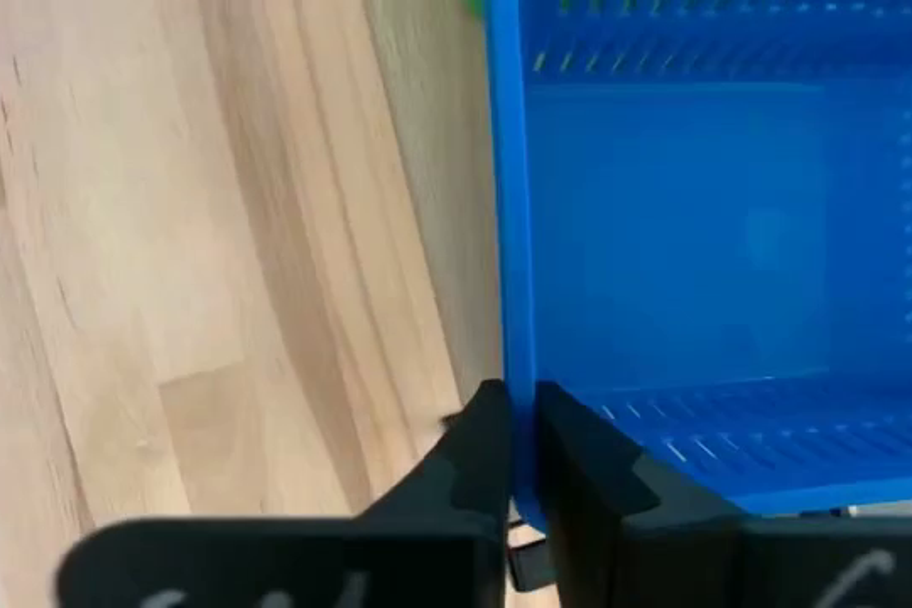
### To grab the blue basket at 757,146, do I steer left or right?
right

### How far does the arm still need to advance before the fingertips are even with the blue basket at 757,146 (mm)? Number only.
114

